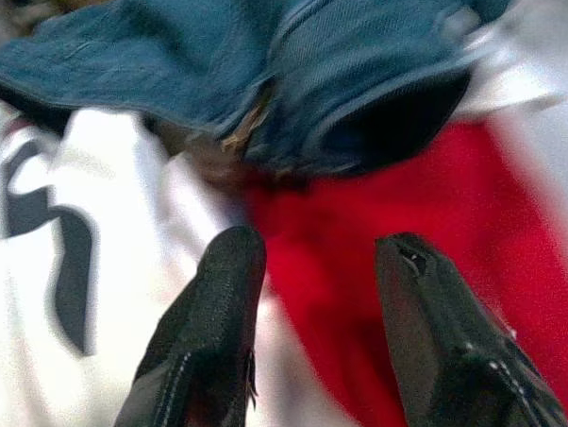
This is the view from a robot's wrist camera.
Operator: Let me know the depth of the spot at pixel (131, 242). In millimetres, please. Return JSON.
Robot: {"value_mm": 133}
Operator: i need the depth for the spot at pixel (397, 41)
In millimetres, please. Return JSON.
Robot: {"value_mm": 110}
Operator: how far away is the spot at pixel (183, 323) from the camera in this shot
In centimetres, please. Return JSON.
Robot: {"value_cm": 6.5}
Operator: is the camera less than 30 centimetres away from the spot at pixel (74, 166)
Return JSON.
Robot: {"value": true}
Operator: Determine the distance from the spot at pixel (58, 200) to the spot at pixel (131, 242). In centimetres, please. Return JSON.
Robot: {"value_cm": 3.9}
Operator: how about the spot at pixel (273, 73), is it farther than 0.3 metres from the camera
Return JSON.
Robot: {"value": false}
